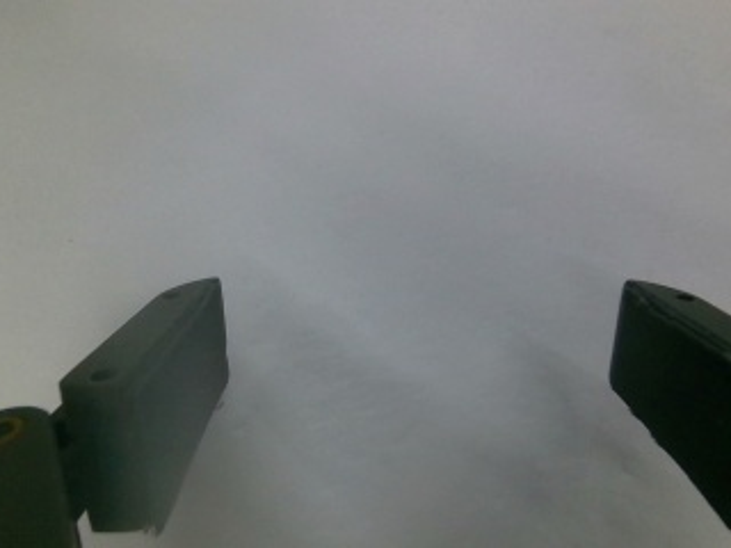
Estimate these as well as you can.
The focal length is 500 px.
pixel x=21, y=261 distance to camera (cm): 12.6
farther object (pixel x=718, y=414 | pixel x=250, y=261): pixel x=250, y=261
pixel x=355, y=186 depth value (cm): 13.9
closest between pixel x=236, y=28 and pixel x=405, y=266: pixel x=405, y=266
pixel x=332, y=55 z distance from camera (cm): 16.0
